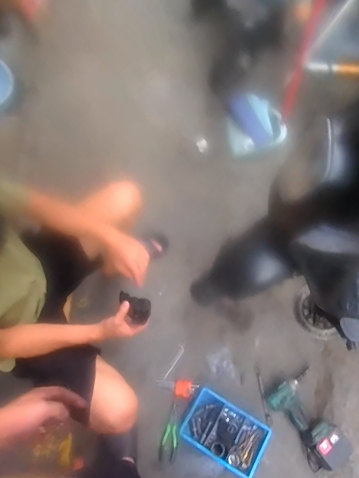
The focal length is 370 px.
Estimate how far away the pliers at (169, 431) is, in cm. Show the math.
Edge pixels: (174, 398), (160, 462)
Actual span parallel to the image plane: about 22.1 cm
Apparent span = sqrt((174 - 160)^2 + (462 - 398)^2) = 66 px
Depth = focal length * actual span / apparent span = 370 * 22.1 / 66 = 123.9 cm
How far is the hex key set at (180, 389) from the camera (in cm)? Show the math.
Edge pixels: (155, 381), (197, 389)
Actual span parallel to the image plane: about 15.1 cm
Apparent span = sqrt((197 - 155)^2 + (389 - 381)^2) = 43 px
Depth = focal length * actual span / apparent span = 370 * 15.1 / 43 = 129.9 cm
